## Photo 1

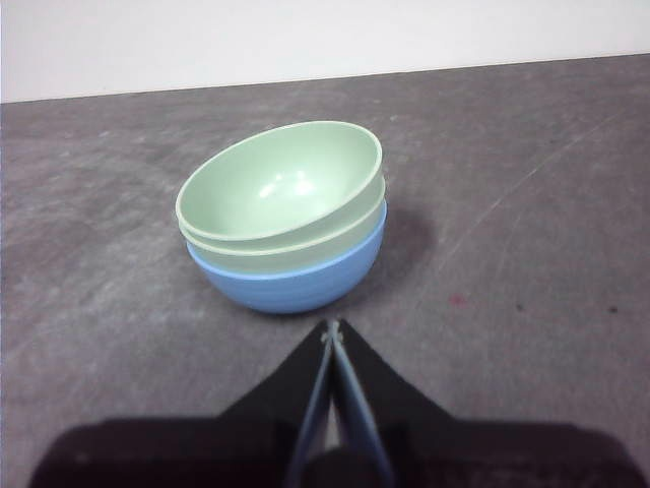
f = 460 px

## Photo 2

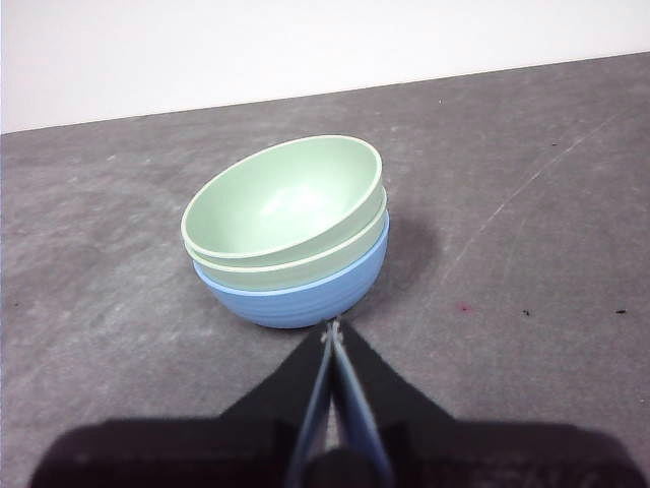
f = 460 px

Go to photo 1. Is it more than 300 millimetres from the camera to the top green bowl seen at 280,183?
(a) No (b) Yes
b
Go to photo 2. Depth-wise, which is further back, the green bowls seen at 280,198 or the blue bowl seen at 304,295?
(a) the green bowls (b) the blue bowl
a
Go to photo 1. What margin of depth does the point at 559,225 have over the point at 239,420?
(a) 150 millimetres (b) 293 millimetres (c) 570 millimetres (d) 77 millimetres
b
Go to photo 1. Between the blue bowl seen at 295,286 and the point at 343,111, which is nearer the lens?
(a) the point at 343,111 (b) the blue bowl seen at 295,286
b
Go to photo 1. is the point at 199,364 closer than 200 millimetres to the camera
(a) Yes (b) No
b
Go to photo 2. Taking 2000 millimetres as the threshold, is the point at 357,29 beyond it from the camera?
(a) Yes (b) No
b
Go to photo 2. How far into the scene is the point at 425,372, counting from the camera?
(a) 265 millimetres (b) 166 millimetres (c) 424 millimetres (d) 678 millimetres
a
